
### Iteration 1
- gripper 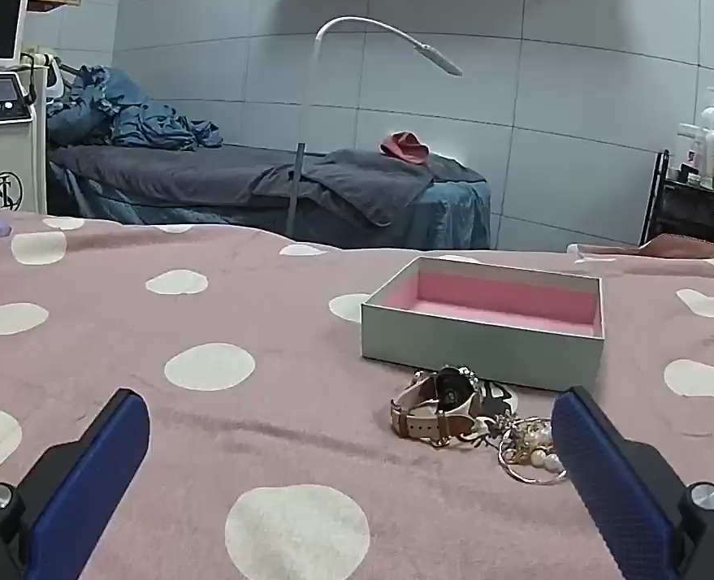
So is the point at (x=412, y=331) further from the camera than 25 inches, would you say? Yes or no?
No.
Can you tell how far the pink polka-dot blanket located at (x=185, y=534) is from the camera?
That's 8.3 inches.

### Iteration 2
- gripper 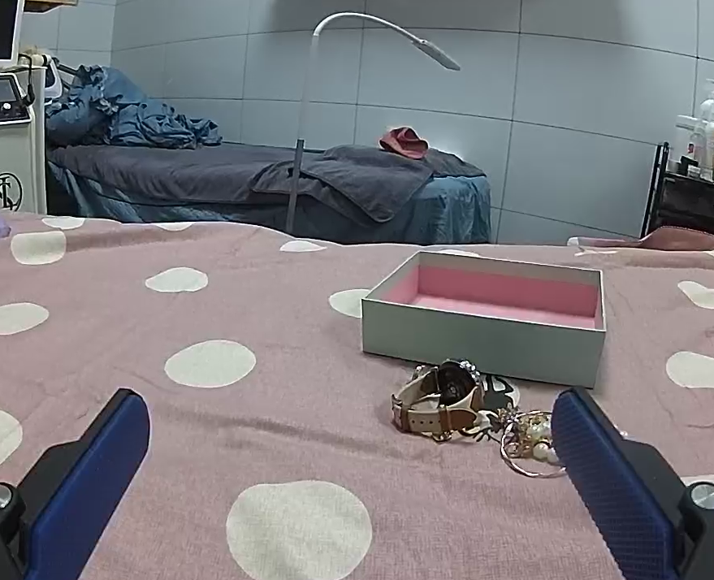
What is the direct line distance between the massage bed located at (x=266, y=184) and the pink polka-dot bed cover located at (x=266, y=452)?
Just about 37.7 inches.

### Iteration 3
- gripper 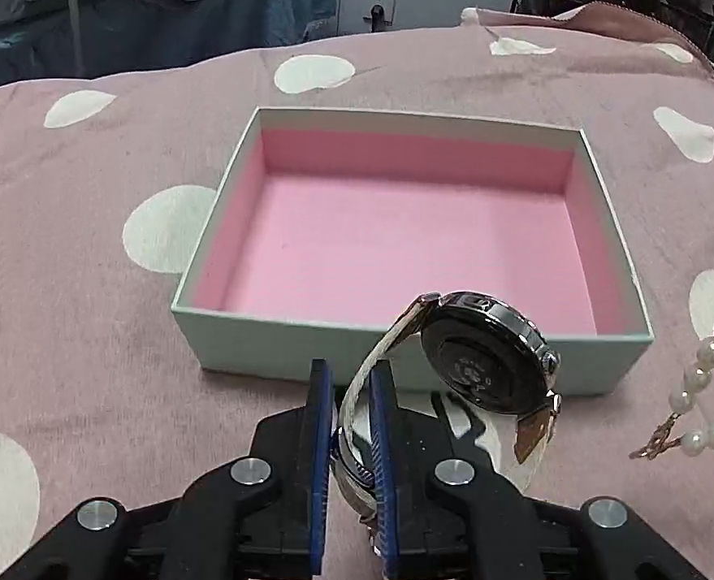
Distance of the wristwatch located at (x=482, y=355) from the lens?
5.1 inches or so.
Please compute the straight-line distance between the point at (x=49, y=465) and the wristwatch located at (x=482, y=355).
approx 7.3 inches
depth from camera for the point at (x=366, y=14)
Roughly 50.5 inches.
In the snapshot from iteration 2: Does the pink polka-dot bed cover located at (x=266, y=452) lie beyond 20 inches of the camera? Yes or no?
No.
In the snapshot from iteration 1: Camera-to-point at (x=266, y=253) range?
Its depth is about 25.9 inches.
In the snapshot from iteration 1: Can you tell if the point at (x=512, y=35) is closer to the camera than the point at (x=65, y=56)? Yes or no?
Yes.
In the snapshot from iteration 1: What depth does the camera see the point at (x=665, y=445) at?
Roughly 11.0 inches from the viewpoint.
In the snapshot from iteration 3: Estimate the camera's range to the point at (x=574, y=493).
That's 7.4 inches.
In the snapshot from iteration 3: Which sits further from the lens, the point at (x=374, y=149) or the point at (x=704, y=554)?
I think the point at (x=374, y=149).
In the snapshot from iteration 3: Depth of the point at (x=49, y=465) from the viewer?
It's about 7.1 inches away.
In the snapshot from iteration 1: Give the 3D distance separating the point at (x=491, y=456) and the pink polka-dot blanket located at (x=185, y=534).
Around 7.4 inches, point to point.
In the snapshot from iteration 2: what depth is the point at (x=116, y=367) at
Estimated at 13.6 inches.
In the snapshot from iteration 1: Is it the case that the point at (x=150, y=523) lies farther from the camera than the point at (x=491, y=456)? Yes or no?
No.
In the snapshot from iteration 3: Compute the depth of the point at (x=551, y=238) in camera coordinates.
About 11.0 inches from the camera.
